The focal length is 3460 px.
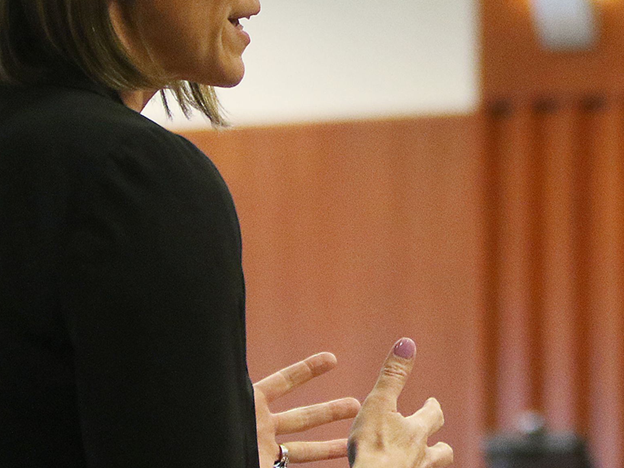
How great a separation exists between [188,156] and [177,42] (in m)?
0.26

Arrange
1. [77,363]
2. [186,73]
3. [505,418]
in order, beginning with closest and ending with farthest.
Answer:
[77,363] → [186,73] → [505,418]

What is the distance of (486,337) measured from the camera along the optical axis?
13349 mm

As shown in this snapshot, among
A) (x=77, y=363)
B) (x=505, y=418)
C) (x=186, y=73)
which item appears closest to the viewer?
(x=77, y=363)

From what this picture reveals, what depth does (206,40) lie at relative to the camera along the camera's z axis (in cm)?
208

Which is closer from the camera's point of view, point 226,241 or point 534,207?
point 226,241

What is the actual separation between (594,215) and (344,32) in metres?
1.30

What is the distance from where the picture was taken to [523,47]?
13.4 meters

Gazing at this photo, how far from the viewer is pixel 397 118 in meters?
13.7

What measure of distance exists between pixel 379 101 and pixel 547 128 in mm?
742

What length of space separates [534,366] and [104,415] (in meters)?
11.6

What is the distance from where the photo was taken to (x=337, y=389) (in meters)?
13.4

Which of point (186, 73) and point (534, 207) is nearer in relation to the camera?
point (186, 73)

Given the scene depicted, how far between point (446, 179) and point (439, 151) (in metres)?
0.12

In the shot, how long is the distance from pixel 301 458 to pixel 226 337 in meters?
0.67

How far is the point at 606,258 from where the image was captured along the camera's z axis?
1316cm

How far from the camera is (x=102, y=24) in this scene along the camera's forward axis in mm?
2020

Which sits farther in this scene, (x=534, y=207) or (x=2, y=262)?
(x=534, y=207)

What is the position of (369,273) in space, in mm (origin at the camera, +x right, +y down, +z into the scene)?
(227, 156, 13763)

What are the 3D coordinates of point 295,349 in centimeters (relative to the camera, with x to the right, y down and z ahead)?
(-6, 46, 1383)

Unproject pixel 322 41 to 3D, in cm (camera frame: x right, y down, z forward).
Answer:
(4, -77, 1385)

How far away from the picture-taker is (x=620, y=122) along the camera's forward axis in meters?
13.1

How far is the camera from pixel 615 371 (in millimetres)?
13013
